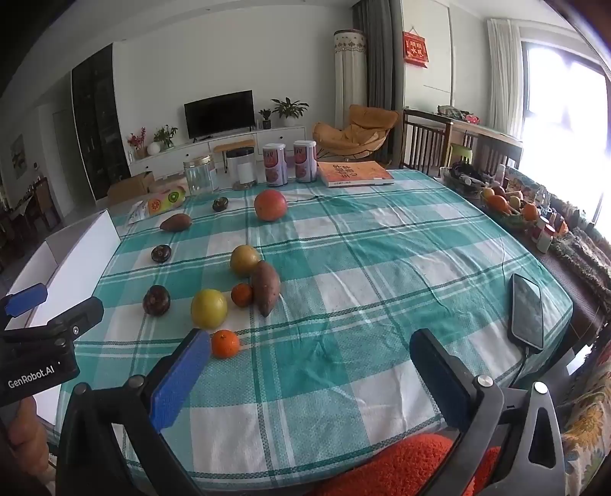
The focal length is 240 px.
Checking the surface at 461,203 against the surface at 372,384, the one with less depth is the surface at 372,384.
The camera sees the surface at 145,176 at a depth of 219 cm.
The range from the camera to the surface at 282,308 is 31 cm.
The distance from the camera to the surface at 283,162 is 61 cm.
The camera is separated from the surface at 505,322 by 25 cm.
Looking through the camera, the surface at 408,229 is about 45 cm away.
